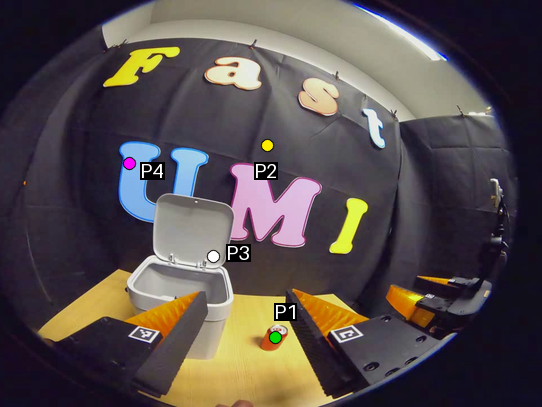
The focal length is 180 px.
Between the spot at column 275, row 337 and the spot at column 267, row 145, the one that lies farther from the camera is the spot at column 267, row 145.
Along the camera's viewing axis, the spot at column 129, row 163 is 475 mm out.
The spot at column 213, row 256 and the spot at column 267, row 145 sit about 460 mm from each other.
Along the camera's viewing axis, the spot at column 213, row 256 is 436 mm out.
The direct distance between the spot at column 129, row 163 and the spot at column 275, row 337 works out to 811 mm.
